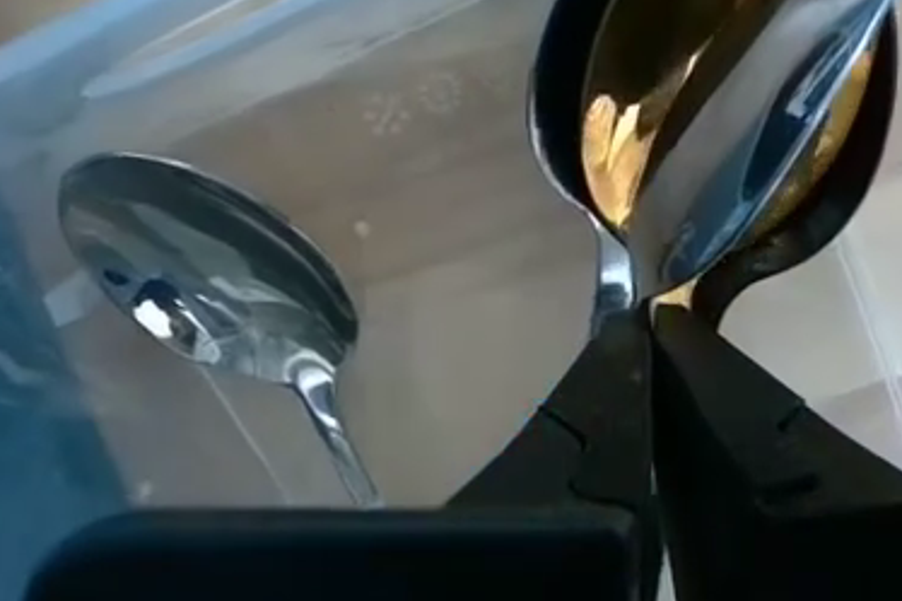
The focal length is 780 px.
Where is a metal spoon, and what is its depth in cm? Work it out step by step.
Position in the image: (201, 259)
Opposite edges: (203, 363), (305, 237)
Span in pixels = sqrt((305 - 203)^2 + (363 - 237)^2) = 162 px
Physical span ≈ 2.6 cm
Depth = focal length * physical span / span in pixels = 780 * 2.6 / 162 = 12.5 cm
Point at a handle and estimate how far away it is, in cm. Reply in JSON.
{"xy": [312, 380], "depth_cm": 13.2}
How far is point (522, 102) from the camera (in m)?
0.141
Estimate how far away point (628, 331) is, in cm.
9.7
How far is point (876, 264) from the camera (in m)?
0.162
